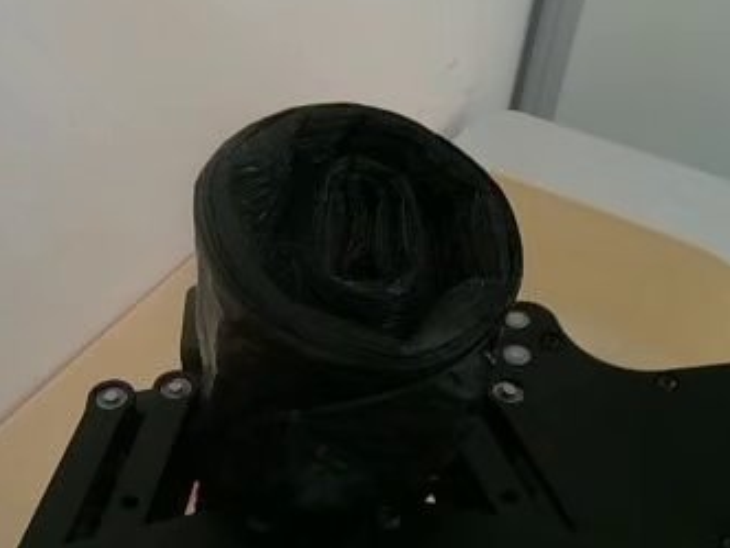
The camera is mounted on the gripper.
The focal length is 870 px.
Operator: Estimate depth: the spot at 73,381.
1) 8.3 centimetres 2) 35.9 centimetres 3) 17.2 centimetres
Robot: 2)
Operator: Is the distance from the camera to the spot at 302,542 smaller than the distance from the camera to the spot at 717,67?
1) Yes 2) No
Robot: 1)
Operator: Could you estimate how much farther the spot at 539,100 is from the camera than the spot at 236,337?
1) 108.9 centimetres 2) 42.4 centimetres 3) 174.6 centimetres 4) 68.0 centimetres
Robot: 4)
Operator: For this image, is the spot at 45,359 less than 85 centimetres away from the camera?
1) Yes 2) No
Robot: 1)
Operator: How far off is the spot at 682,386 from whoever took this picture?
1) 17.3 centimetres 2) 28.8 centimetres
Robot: 1)
